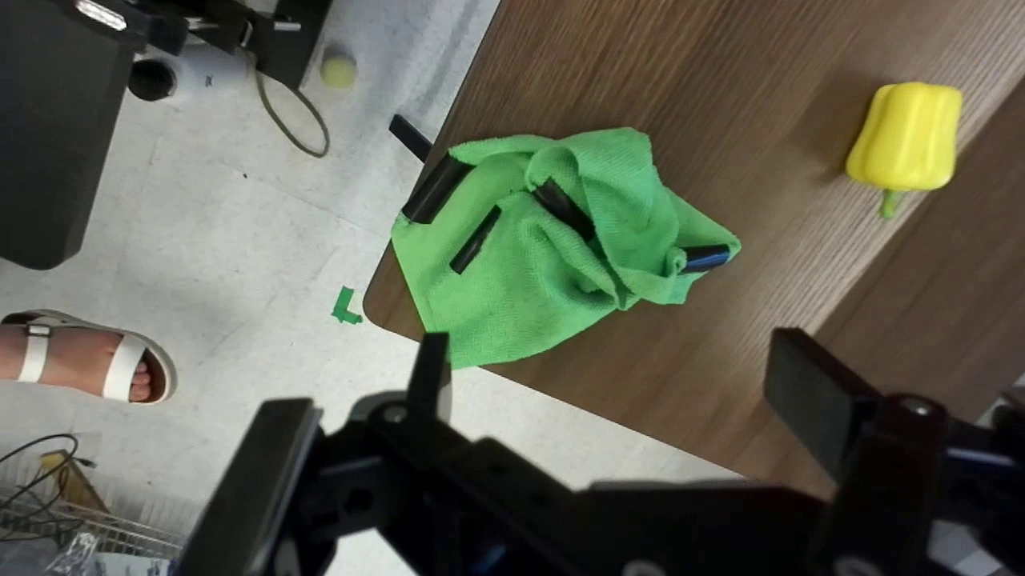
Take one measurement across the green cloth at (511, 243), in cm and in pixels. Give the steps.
Actual size ≈ 16.9 cm
Edges: (407, 280), (669, 189)
Size in pixels = √((669 − 407)² + (280 − 189)²) = 277 px
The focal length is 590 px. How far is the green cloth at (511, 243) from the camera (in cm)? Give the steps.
Depth = focal length × actual size ÷ size in pixels = 590 × 16.9 ÷ 277 = 36.0 cm
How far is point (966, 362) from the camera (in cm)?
41.8
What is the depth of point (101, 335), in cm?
87.0
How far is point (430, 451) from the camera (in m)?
0.10
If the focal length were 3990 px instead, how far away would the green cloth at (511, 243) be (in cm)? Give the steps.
Depth = focal length × actual size ÷ size in pixels = 3990 × 16.9 ÷ 277 = 243.4 cm
